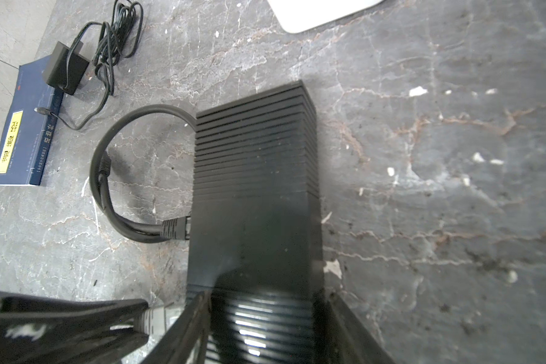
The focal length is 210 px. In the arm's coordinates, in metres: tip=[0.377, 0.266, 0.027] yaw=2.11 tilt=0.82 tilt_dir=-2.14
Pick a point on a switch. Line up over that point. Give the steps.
Switch: at (254, 191)
Where the gripper would land: (266, 302)
Gap right in the image ≈ -0.001 m
Gap up in the image ≈ 0.046 m
Image right, in the arm's axes = (cos(yaw), sin(yaw)) = (cos(2.11), sin(2.11)) = (-0.513, 0.858)
Image up, in the arm's axes = (-sin(yaw), cos(yaw)) = (-0.858, -0.513)
Move = gap right · image right + gap up · image up = -0.001 · (-0.513, 0.858) + 0.046 · (-0.858, -0.513) = (-0.039, -0.024) m
Goal = tip + move = (0.377, 0.266) + (-0.039, -0.024) = (0.338, 0.242) m
Length of the move = √((-0.039)² + (-0.024)²) = 0.046 m
Lined up before moving (within 0.02 m)? 0.046 ≥ 0.02, so no
